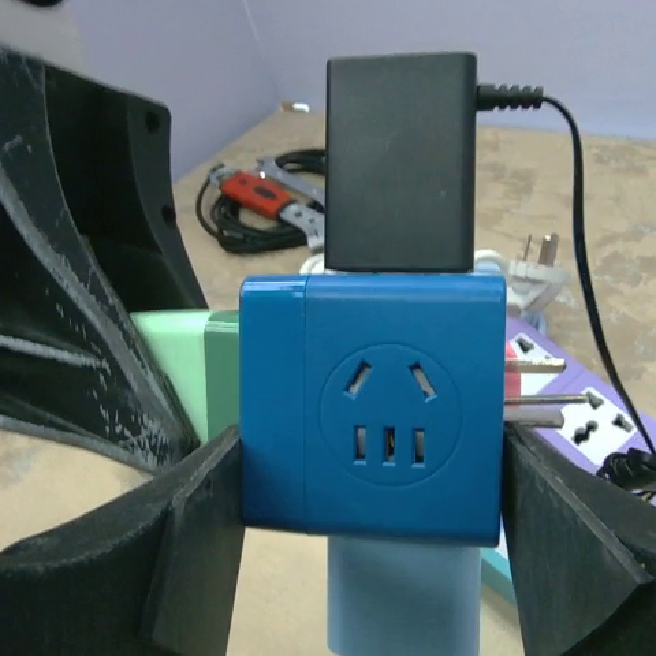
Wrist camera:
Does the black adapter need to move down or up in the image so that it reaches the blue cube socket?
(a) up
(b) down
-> b
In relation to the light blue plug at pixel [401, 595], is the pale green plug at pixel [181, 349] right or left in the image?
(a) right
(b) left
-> b
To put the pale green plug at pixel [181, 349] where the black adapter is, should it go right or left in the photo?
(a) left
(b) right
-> b
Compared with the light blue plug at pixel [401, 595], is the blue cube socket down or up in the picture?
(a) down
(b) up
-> b
